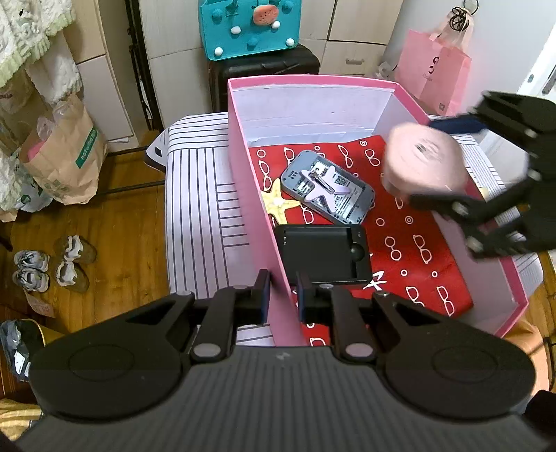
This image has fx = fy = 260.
Along the viewing direction, how far away is the yellow starfish at column 278, row 201 in inches? -> 11 inches
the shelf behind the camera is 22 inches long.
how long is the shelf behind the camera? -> 22 inches
How far back from the lens is the striped table cover at column 198, row 209 in inches? -> 11 inches
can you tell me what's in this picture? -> a gripper's view of an open pink box lined with patterned red fabric, holding a few small items including a yellow starfish, with a blurry dark gripper holding a round pale pink object above it.
How far back from the lens is point column 263, row 56 in inches? -> 28 inches
how much further is the spot at column 248, row 28 than the pink box at column 313, row 82 from the cam
[inches] -> 14 inches
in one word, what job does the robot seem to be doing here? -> packing
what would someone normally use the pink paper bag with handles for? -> carrying shopping or gifts
